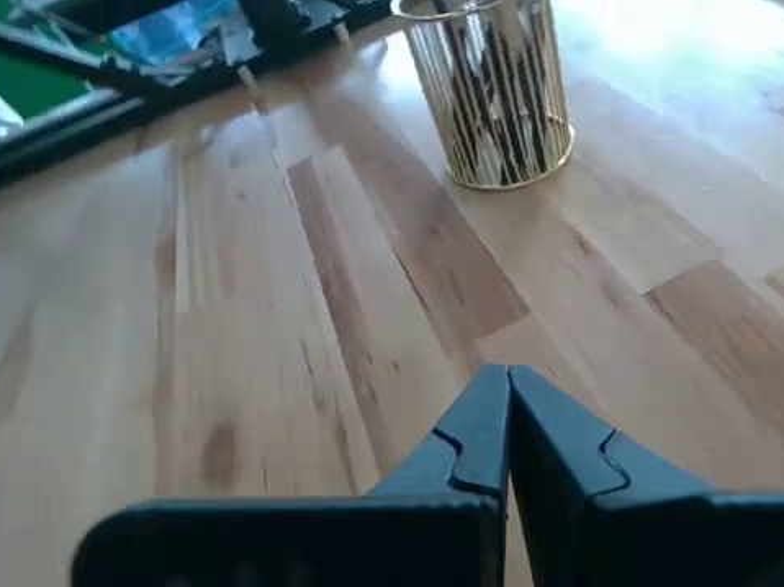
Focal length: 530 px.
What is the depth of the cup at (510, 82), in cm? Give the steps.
Physical size ≈ 7.3 cm
Endpoints: (425, 98), (561, 74)
Apparent size = √((561 − 425)² + (98 − 74)²) = 138 px
Distance = focal length × physical size / apparent size = 530 × 7.3 / 138 = 28.0 cm
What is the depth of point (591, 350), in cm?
21.7
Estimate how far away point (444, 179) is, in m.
0.329
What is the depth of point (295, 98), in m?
0.480
